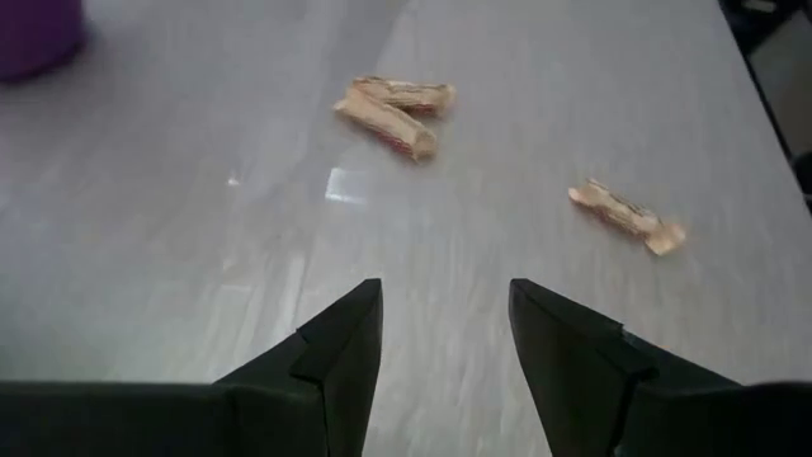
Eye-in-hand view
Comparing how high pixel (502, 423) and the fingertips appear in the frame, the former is lower.
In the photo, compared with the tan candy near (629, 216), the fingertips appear lower.
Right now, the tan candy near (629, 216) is 9 inches from the gripper tips.
